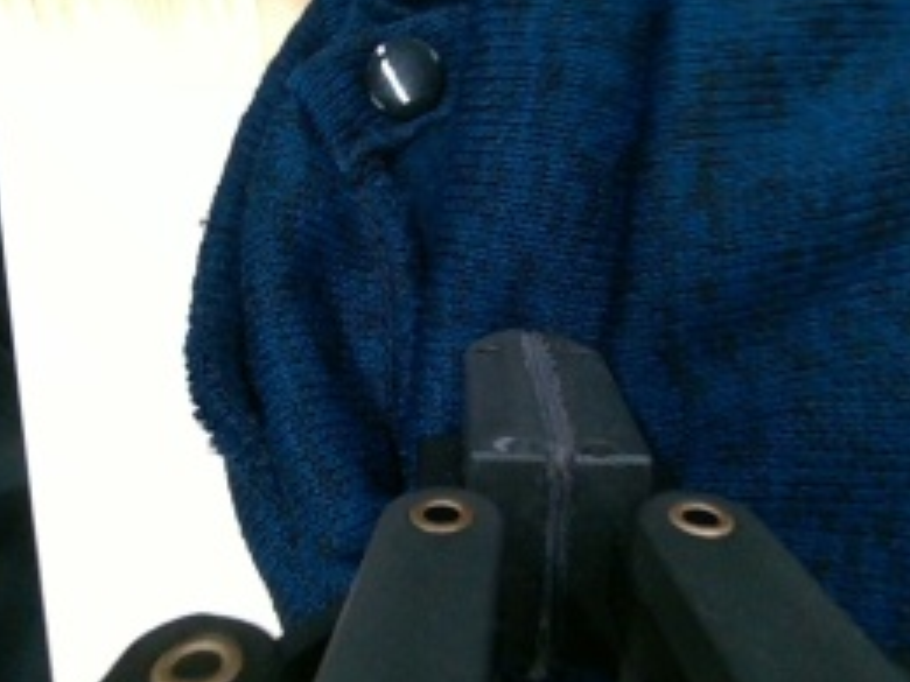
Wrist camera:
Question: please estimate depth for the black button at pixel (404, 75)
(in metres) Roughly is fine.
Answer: 0.14m, roughly.

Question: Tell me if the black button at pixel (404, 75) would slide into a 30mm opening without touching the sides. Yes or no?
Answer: Yes.

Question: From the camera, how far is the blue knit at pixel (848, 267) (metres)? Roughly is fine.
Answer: The camera is 0.12m from the blue knit at pixel (848, 267).

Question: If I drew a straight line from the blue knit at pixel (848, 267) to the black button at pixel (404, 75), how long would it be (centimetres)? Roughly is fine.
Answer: That's roughly 8cm.

